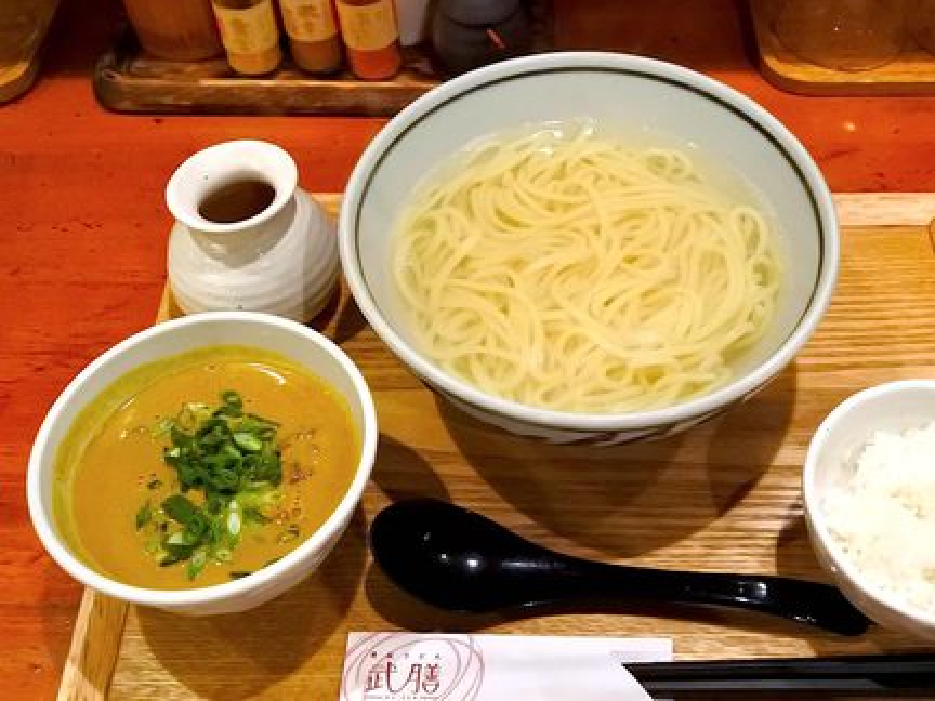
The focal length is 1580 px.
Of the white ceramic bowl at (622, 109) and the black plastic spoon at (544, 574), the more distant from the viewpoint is the white ceramic bowl.
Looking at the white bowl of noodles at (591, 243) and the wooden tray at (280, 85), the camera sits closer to the white bowl of noodles.
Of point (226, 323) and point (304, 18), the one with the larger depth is point (304, 18).
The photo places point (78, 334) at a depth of 0.682 m.
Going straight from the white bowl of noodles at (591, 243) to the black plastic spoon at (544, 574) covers 0.146 m.
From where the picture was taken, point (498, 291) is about 0.621 m away.
